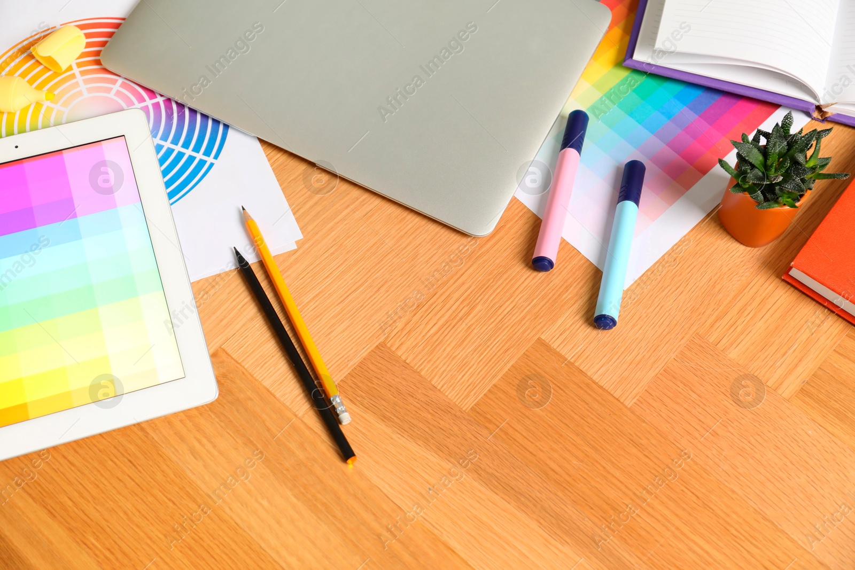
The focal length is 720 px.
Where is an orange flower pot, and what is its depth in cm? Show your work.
Position in the image: (754, 218)
Endpoints: (718, 212), (789, 224)
Span in the image = √((789 − 718)² + (224 − 212)²) = 72 px
Actual span ≈ 5.7 cm
Distance = focal length × actual span ÷ span in the image = 720 × 5.7 ÷ 72 = 57.0 cm
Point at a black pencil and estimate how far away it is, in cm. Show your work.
Position in the image: (296, 359)
Endpoints: (234, 248), (352, 461)
Span in the image = √((352 − 234)² + (461 − 248)²) = 244 px
Actual span ≈ 19.0 cm
Distance = focal length × actual span ÷ span in the image = 720 × 19.0 ÷ 244 = 56.1 cm
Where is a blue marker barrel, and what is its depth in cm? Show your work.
Position in the image: (619, 246)
Endpoints: (604, 328), (636, 161)
Span in the image = √((636 − 604)² + (328 − 161)²) = 170 px
Actual span ≈ 13.8 cm
Distance = focal length × actual span ÷ span in the image = 720 × 13.8 ÷ 170 = 58.4 cm
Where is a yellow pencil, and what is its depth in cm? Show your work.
Position in the image: (296, 320)
Endpoints: (241, 207), (347, 422)
Span in the image = √((347 − 241)² + (422 − 207)²) = 240 px
Actual span ≈ 18.9 cm
Distance = focal length × actual span ÷ span in the image = 720 × 18.9 ÷ 240 = 56.7 cm
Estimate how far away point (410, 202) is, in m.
0.594
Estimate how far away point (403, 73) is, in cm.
62.2
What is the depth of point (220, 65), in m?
0.631
